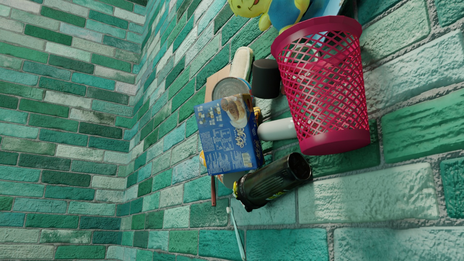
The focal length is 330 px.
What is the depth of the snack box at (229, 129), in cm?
92.6
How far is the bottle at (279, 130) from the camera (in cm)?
82.7
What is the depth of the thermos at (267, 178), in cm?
82.5
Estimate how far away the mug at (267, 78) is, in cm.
91.9
